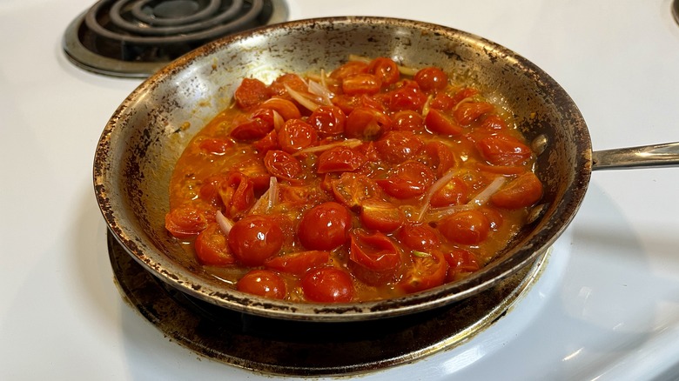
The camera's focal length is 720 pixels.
In the real world, the longest dimension of the sliced onion located at (331, 145) is about 1.5 inches.
Physically, the cherry tomato located at (298, 262) is about 1.1 inches in length.
The sliced onion located at (331, 145) has a depth from the camera of 15.0 inches.
